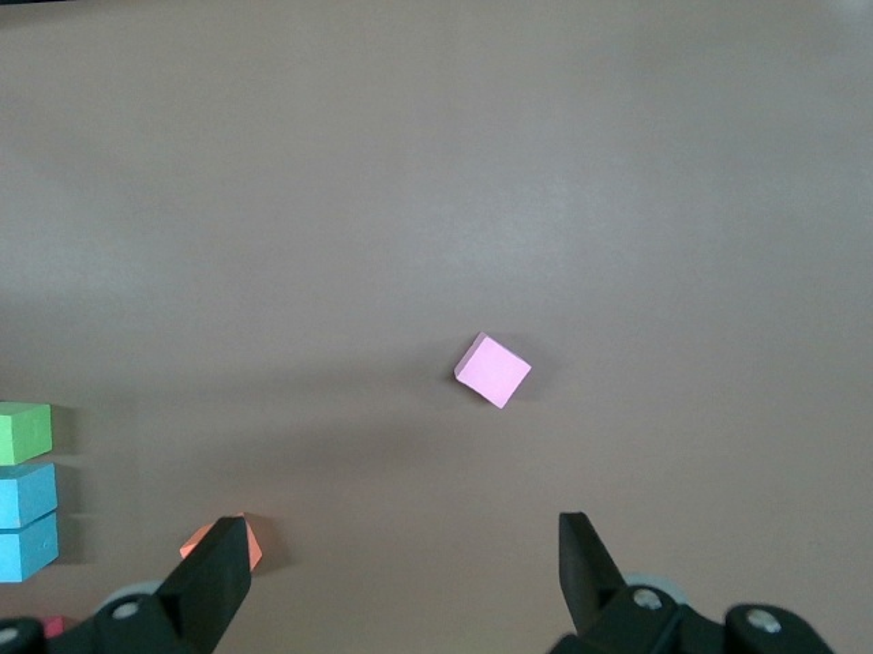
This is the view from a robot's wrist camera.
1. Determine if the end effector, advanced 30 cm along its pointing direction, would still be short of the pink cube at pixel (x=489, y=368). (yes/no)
Yes
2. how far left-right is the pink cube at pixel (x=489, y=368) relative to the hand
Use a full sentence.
For the fingers to line up with the pink cube at pixel (x=489, y=368), the hand should shift 2.8 in to the right.
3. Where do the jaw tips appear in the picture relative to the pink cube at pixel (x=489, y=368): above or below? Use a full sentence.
The jaw tips appear below the pink cube at pixel (x=489, y=368) in the picture.
